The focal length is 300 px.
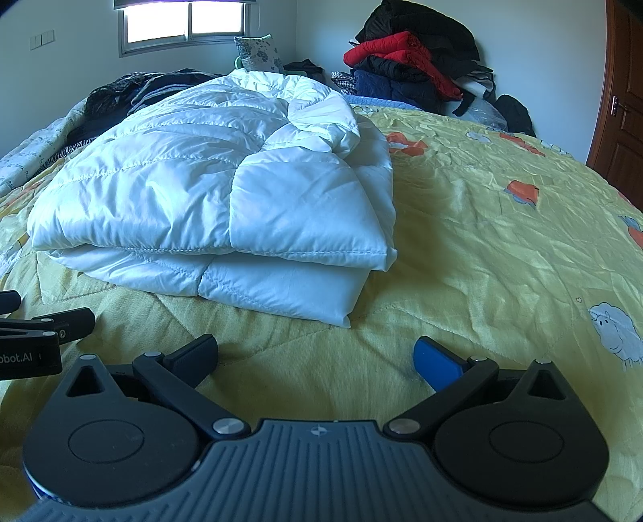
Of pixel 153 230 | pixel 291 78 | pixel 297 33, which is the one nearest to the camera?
pixel 153 230

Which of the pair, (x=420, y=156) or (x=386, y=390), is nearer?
(x=386, y=390)

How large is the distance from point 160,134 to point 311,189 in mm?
105

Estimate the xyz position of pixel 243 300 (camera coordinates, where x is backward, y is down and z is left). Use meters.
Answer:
(-0.154, 0.017, 0.040)

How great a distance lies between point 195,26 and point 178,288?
251.6cm

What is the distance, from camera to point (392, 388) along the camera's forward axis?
126 mm

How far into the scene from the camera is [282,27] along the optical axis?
209.7cm

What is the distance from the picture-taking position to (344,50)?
2.072 m

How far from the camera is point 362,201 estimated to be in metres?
0.136

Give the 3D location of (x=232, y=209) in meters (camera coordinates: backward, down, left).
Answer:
(-0.124, -0.026, 0.038)

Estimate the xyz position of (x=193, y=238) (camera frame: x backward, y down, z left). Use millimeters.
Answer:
(-125, -13, 57)

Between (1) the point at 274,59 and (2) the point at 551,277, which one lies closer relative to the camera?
(2) the point at 551,277

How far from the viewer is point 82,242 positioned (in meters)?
0.129

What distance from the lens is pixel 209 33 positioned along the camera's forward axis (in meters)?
1.693

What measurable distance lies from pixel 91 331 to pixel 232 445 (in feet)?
0.485

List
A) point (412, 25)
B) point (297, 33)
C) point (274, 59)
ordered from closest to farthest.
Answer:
1. point (412, 25)
2. point (274, 59)
3. point (297, 33)

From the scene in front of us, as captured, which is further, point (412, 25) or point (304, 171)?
point (412, 25)

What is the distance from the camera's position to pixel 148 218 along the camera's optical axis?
12.1 centimetres

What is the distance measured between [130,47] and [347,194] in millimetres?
2302

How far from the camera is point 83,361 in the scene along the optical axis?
6.6cm

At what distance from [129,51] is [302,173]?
2.273m

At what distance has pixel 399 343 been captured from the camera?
14.6cm

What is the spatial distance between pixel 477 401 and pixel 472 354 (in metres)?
0.076
